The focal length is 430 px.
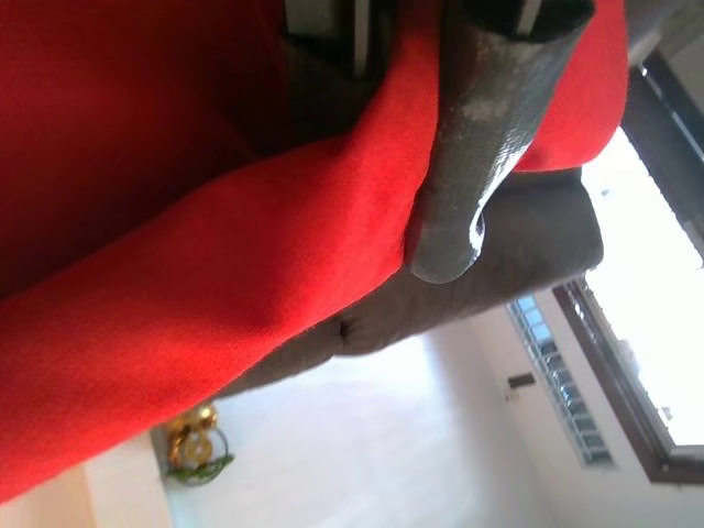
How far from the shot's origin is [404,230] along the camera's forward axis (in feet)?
0.237

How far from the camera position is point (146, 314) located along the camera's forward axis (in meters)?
0.058

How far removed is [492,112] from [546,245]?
0.903 metres

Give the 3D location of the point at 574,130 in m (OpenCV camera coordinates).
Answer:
(0.041, -0.026, 0.080)

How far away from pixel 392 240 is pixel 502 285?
823 millimetres

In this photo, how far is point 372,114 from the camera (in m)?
0.055

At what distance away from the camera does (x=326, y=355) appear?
2.408ft

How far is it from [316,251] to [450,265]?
0.034 m

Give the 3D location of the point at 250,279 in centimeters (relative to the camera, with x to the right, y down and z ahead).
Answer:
(-1.4, 0.1, 5.8)

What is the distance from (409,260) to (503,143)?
2.9 centimetres

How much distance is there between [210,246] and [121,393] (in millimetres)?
24

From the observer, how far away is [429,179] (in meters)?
0.061

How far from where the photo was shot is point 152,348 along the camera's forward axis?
0.058 meters

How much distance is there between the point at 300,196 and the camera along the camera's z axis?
5.6 centimetres

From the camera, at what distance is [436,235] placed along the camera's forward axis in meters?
0.071

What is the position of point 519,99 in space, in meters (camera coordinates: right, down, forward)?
(0.022, -0.022, 0.057)

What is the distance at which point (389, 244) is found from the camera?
72 mm
